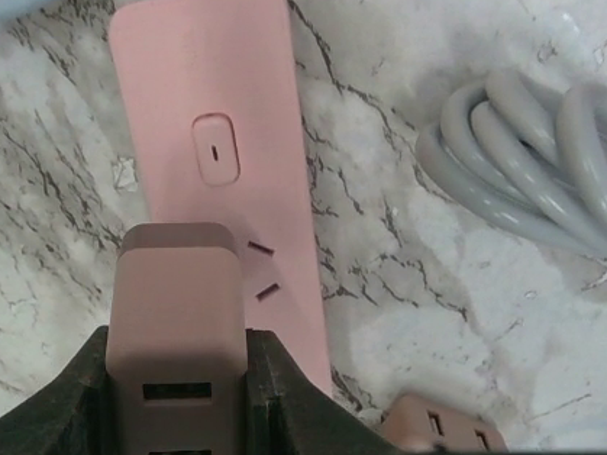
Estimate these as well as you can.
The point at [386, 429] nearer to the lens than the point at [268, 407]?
No

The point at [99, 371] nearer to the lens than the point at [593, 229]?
Yes

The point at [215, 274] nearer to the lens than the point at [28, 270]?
Yes

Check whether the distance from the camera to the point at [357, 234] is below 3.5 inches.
No

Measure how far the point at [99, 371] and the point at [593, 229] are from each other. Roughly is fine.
Roughly 5 inches.

